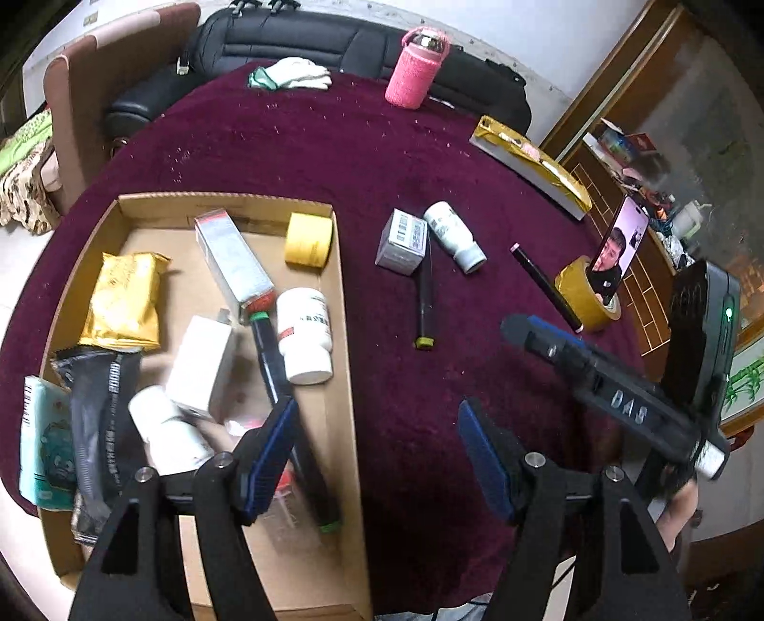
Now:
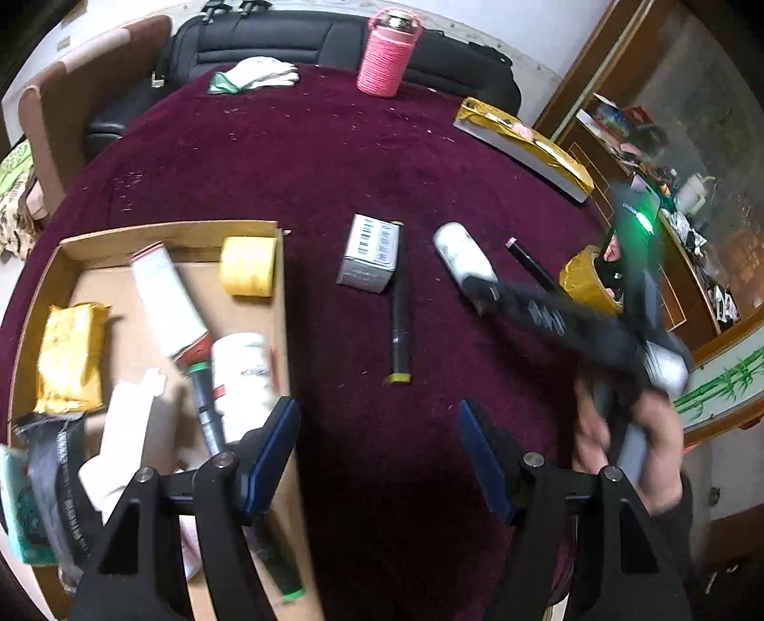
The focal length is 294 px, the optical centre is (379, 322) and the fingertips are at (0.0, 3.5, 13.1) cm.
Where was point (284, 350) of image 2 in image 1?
[340, 307]
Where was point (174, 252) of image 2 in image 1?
[235, 220]
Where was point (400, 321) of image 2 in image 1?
[426, 298]
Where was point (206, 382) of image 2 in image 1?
[266, 329]
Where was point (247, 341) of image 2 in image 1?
[310, 294]
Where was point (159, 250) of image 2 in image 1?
[223, 216]
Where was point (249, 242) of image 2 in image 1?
[311, 219]
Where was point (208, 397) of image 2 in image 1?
[267, 342]
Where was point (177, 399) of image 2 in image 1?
[235, 343]
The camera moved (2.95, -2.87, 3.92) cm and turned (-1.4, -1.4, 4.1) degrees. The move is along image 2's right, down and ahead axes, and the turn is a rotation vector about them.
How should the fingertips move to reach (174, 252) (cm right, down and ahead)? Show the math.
Match in image 1: (235, 220)
Lens distortion: too large to triangulate
Estimated depth ≈ 17.7 cm
Right of the camera ≈ -15.4 cm
Down from the camera ≈ -5.3 cm
Offset = (right, down, depth) - fingertips = (-15.4, -5.3, 17.7) - (0.0, 3.5, 13.1) = (-15.4, -8.8, 4.6) cm
If I closed now, would that point be between the fingertips? no
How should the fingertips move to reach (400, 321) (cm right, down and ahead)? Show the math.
Match in image 1: (426, 298)
Lens distortion: small
Corrected for the turn = (426, 298) rotated by (1.4, 1.4, -4.1) degrees = (431, 287)
Shift in y = 287 - 321 = -34 px
Pixels from centre = 287 - 322 = -35 px
Depth = (focal length * move down - pixels from centre * move ahead) / shift = (294 * (-2.87) - (-35) * 3.92) / (-34) = (-843.78 - (-137.2)) / (-34) = -706.58 / (-34) = 20.8 cm
Right of the camera = (x - centre x) * depth / focal length = (400 - 379) * 20.8 / 294 = 1.5 cm
Down from the camera = (y - centre y) * depth / focal length = (321 - 322) * 20.8 / 294 = -0.1 cm
Offset = (right, down, depth) - fingertips = (1.5, -0.1, 20.8) - (0.0, 3.5, 13.1) = (1.5, -3.6, 7.7) cm
If I closed now, would that point be between the fingertips? no
